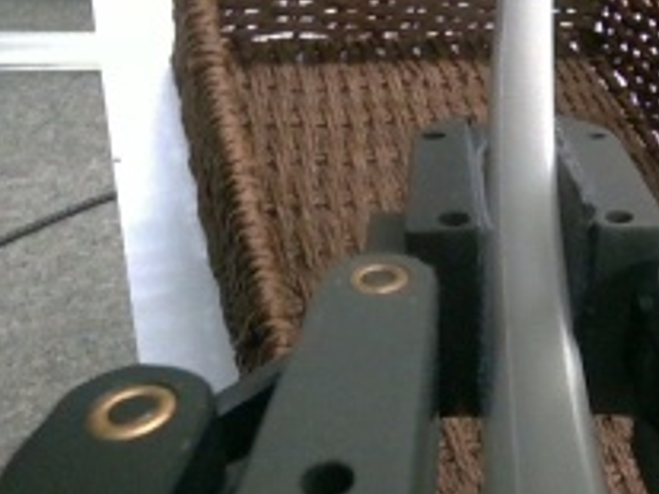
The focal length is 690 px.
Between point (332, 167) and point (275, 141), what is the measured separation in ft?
0.10

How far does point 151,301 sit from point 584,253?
22.6 centimetres

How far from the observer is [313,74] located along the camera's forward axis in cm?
37.0

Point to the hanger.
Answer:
(533, 278)

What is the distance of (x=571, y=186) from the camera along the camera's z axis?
0.09 meters

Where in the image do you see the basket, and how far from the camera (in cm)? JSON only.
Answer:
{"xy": [319, 129], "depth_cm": 34.6}

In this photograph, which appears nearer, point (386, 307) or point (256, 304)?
point (386, 307)

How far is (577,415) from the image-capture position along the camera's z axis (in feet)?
0.24

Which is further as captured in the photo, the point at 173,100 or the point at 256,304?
the point at 173,100

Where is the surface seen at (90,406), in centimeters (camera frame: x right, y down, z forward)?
(-2.1, 1.5, 6.9)

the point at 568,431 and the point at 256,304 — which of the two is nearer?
the point at 568,431

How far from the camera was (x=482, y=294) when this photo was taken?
0.09 metres

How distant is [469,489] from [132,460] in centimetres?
20.9

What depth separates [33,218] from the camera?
3.629 ft

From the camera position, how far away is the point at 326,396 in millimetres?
63

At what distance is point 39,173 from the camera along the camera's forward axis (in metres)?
1.16

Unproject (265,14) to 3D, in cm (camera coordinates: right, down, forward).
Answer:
(-3.1, -11.8, 36.2)

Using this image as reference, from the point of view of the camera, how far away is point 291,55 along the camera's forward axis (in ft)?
1.23

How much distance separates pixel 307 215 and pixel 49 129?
1.01m
